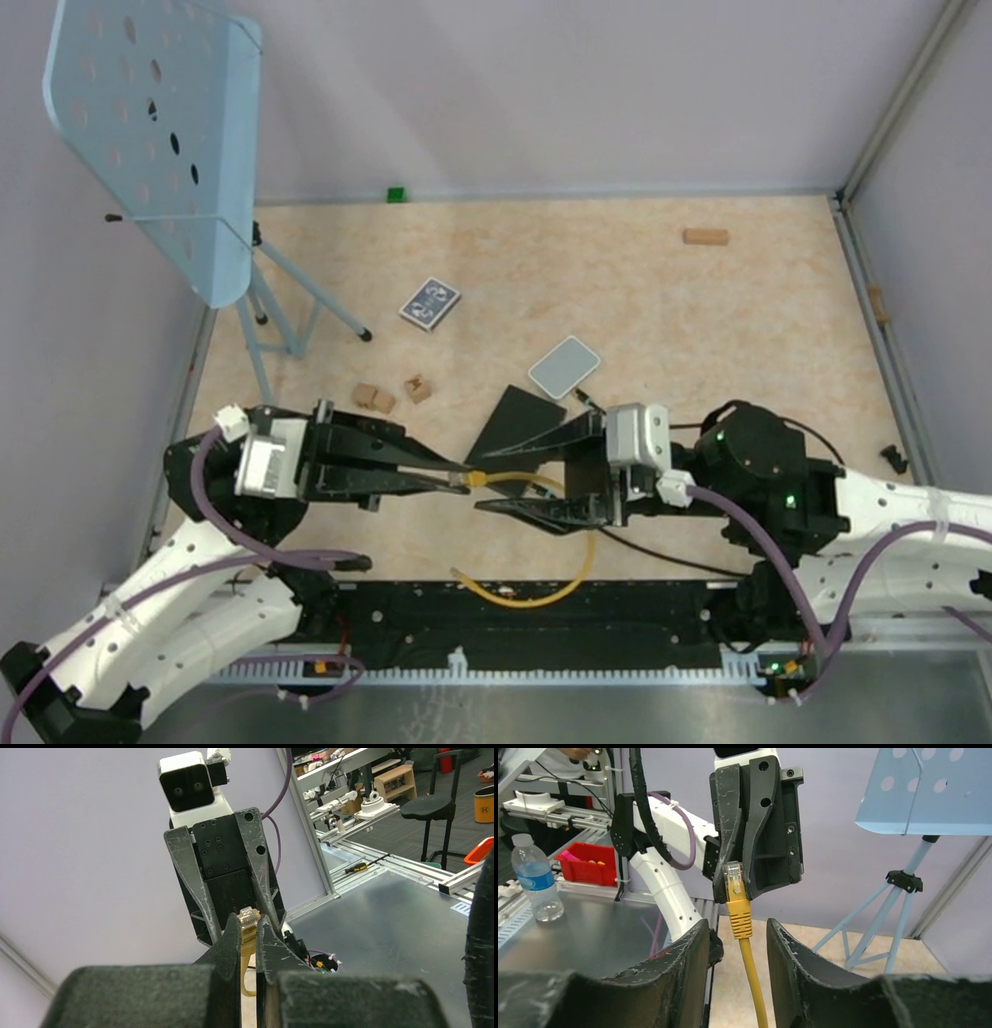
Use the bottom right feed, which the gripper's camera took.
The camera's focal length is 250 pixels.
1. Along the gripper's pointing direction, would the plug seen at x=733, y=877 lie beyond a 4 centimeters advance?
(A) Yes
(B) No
(B)
